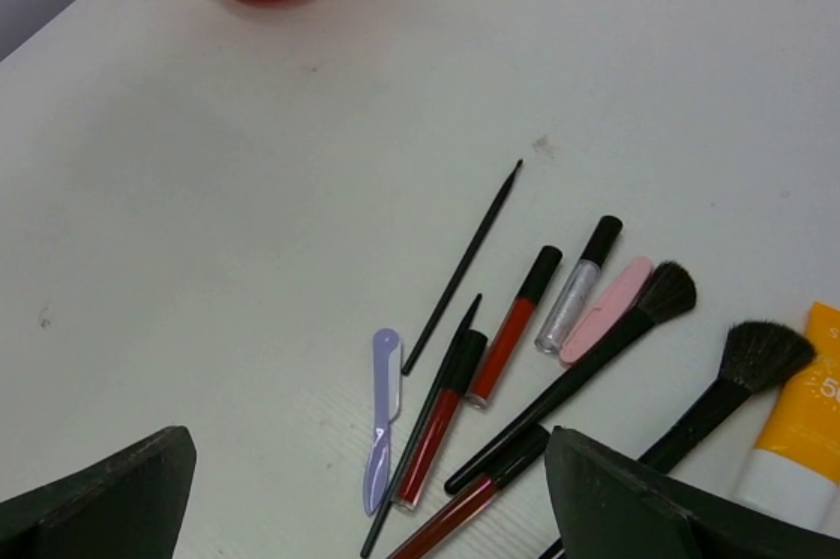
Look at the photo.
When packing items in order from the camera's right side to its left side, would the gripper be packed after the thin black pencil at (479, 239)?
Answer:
Yes.
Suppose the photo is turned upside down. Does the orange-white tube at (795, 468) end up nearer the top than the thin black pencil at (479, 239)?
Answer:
Yes.
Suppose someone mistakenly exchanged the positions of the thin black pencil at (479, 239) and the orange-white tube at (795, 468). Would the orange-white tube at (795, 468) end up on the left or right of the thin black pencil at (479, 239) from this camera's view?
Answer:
Left.
